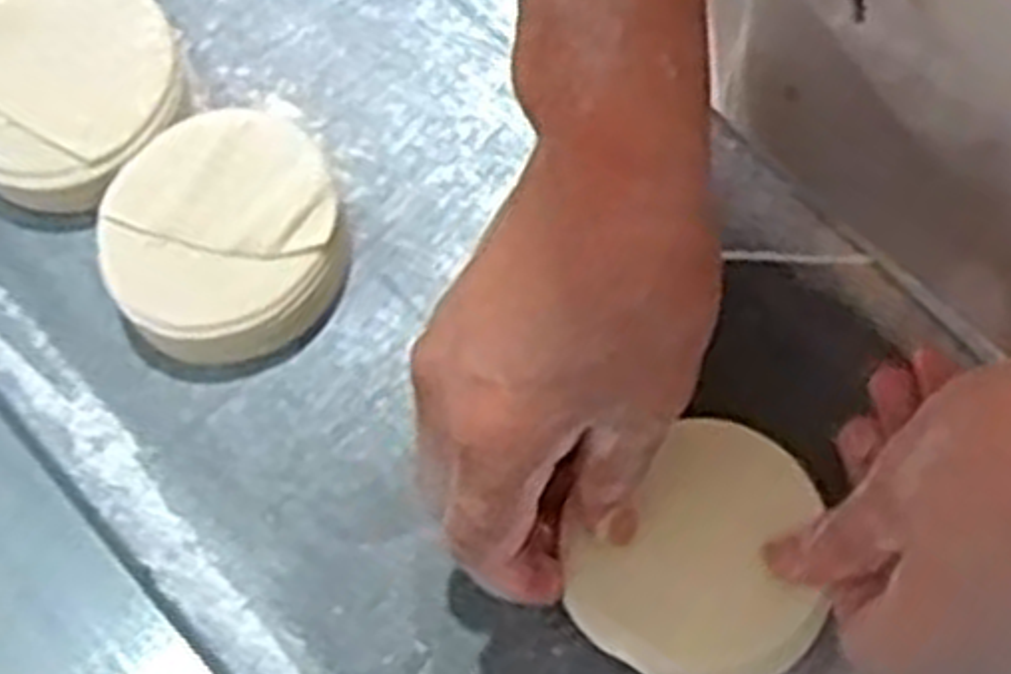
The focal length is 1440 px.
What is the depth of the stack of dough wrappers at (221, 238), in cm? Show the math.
Edge pixels: (221, 109), (221, 369)
True size ≈ 9.6 cm
Size in pixels = 369 - 109 = 260 px
Distance = focal length · true size / size in pixels = 1440 · 9.6 / 260 = 53.2 cm
